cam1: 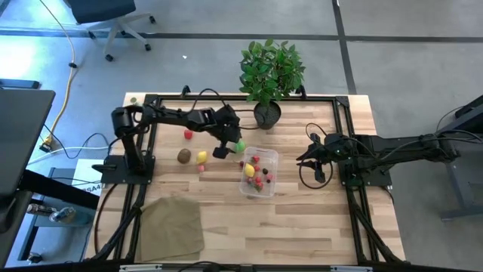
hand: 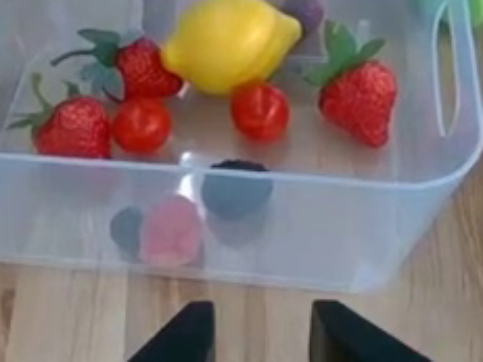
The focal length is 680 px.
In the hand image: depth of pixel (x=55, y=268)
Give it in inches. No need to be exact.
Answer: 11in.
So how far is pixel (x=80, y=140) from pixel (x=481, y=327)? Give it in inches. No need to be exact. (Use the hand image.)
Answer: 7in.
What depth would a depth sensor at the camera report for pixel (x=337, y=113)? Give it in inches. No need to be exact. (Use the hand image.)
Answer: 12in.
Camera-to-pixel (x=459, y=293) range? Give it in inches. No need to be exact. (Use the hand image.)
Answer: 10in.
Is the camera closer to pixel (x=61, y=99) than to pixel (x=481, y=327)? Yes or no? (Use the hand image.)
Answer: No.
